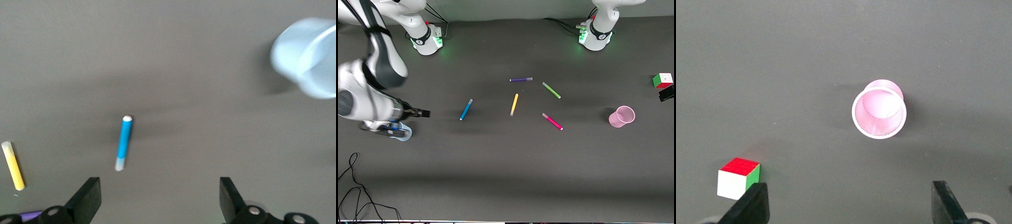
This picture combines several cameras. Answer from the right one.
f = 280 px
Input: Which direction and how far sideways to align the fingertips with the pink cup @ [879, 110]?
A. right by 31 mm
B. left by 31 mm
Output: A
Input: Along the approach vector, what's the offset from the TCP to the pink cup @ [879, 110]?
A. 148 mm
B. 238 mm
C. 382 mm
D. 92 mm
Output: C
